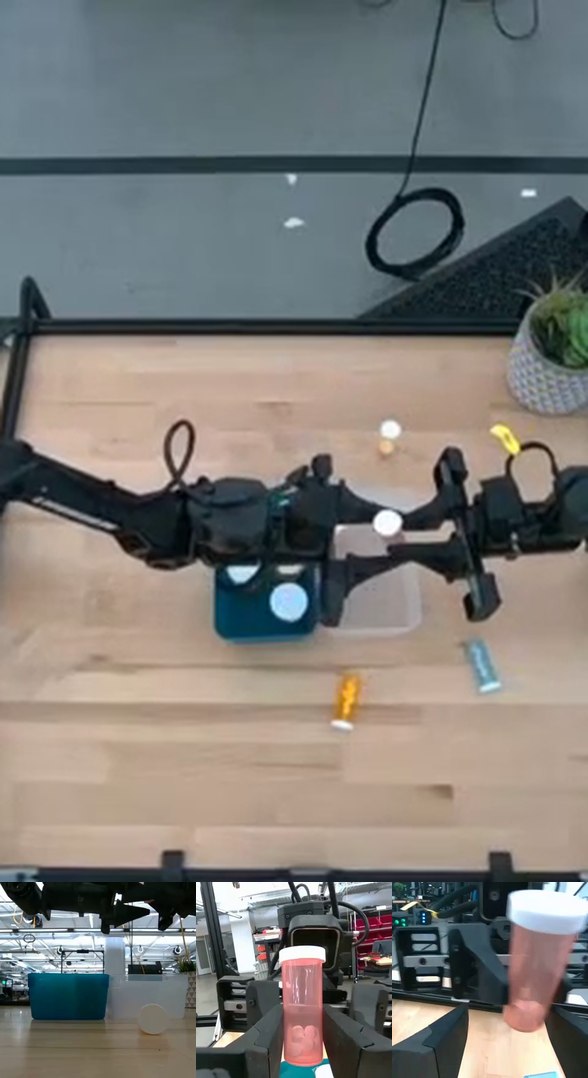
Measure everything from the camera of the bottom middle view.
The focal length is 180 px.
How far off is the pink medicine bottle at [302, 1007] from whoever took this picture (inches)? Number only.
3.5
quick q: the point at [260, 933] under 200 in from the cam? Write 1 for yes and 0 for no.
1
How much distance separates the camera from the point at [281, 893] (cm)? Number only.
494.2
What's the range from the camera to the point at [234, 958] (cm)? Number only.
527.3
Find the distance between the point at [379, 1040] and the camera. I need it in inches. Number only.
2.5
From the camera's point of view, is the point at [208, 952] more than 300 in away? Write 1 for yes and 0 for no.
0
